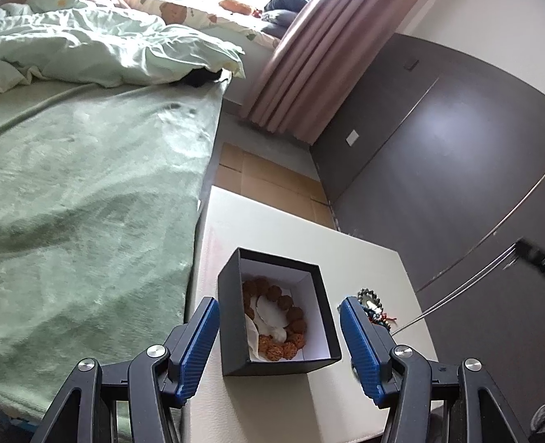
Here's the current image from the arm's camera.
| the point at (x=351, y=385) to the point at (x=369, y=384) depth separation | 7.5in |
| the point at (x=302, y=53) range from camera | 52.1in |
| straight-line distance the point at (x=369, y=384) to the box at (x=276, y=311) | 8.8in |
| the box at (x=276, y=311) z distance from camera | 11.1in |
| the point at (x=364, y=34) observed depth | 49.1in |
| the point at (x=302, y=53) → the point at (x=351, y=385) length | 65.0in |
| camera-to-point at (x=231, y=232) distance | 13.4in |
